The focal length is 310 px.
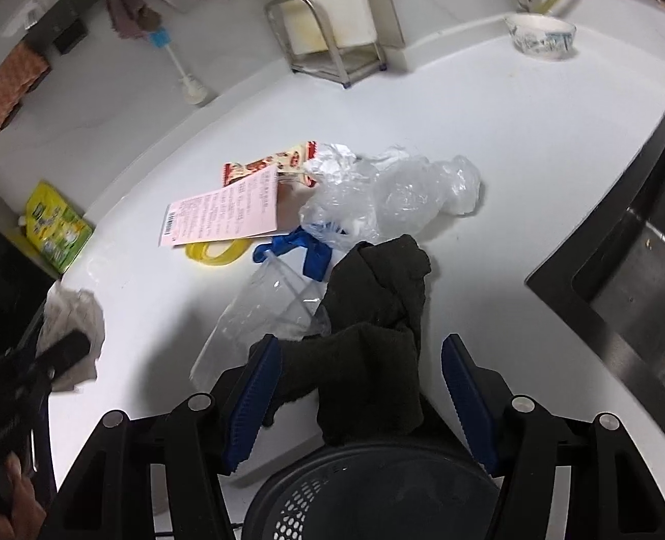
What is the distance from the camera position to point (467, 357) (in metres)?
0.093

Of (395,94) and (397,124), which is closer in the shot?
(397,124)

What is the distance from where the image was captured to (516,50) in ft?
1.148

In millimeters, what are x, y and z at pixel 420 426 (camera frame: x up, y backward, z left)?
(-87, -154, -47)

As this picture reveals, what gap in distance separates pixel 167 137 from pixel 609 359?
700 mm

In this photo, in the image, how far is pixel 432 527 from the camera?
0.378 feet

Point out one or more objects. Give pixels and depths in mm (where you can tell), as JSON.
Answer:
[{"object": "crumpled clear bag", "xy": [400, 197]}, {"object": "clear plastic cup", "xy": [268, 309]}, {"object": "dark cloth", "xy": [375, 330]}, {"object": "black perforated bin", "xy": [375, 508], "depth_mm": 132}]

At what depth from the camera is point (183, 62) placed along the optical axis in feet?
1.441

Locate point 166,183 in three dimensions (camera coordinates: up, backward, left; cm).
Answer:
(14.3, -46.0, 28.1)

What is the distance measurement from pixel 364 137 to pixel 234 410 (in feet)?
1.015

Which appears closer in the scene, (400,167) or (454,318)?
(454,318)

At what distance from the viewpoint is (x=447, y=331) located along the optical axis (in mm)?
179

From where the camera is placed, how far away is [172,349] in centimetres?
25.3

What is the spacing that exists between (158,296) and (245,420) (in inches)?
10.89

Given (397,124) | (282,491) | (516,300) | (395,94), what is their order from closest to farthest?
(282,491) < (516,300) < (397,124) < (395,94)

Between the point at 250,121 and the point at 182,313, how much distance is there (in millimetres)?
341

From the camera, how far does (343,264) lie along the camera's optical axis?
19.1cm

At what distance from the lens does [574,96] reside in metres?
0.251
